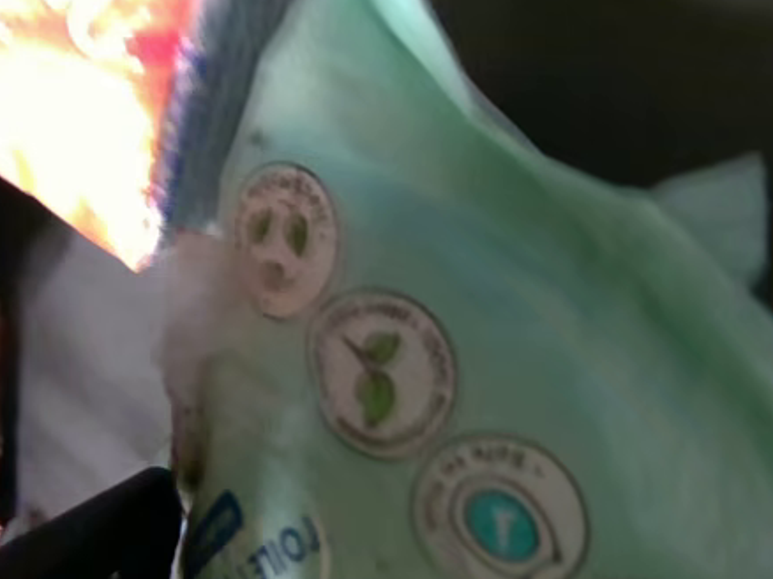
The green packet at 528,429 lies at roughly 7.1cm from the camera.
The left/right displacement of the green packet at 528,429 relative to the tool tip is 1.2cm to the right.
